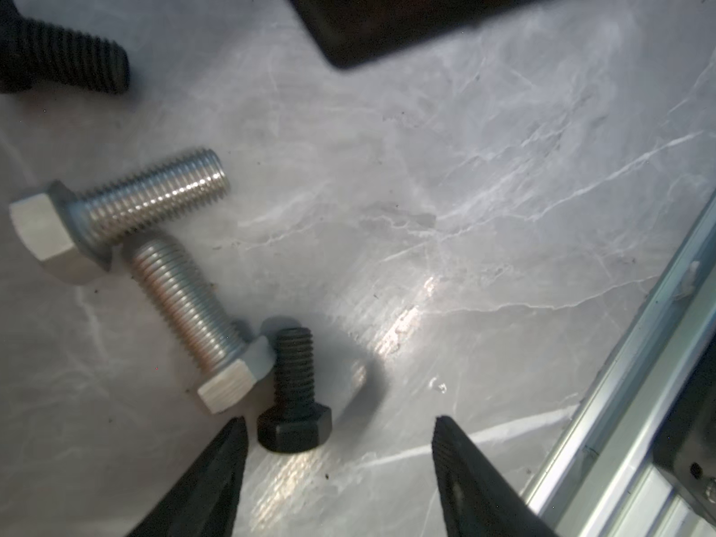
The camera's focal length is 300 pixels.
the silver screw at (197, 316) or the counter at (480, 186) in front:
The silver screw.
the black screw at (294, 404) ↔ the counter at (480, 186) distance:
10.8 cm.
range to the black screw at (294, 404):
9.6 cm.
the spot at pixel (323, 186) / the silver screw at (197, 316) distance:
5.9 cm.
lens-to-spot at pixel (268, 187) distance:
10.4 cm.
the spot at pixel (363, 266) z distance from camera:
11.6 cm.
